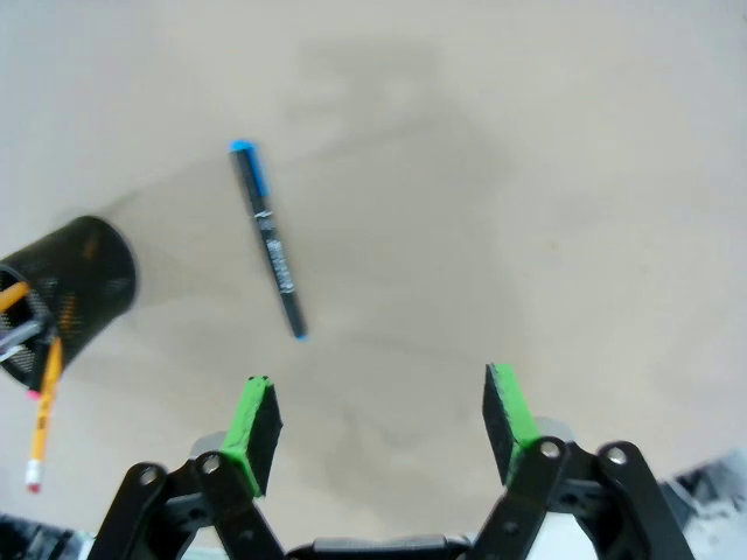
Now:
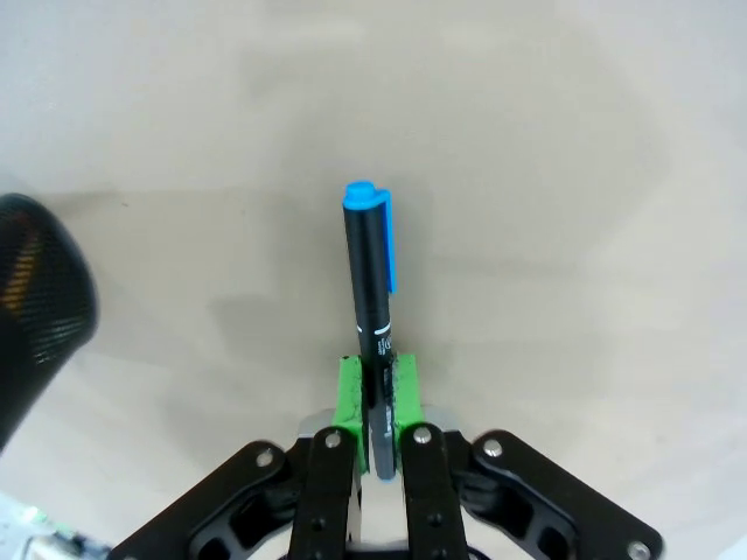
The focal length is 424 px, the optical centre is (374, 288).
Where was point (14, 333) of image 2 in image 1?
[90, 271]
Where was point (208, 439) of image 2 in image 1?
[224, 349]
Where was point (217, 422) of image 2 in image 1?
[225, 329]
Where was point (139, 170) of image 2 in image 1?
[147, 173]
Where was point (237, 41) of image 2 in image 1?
[176, 95]
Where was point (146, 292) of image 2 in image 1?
[164, 243]
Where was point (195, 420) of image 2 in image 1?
[212, 334]
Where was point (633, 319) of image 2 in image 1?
[440, 151]
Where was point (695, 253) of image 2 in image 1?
[456, 94]
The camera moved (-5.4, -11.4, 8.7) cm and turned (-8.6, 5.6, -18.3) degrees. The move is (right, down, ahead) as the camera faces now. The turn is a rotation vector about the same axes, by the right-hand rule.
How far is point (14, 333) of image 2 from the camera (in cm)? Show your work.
In image 1: (90, 271)
Lens distortion: too large to triangulate
Depth by eye: about 10.6 cm
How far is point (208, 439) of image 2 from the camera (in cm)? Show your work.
In image 1: (224, 349)
Lens distortion: too large to triangulate
Depth by eye: about 19.1 cm
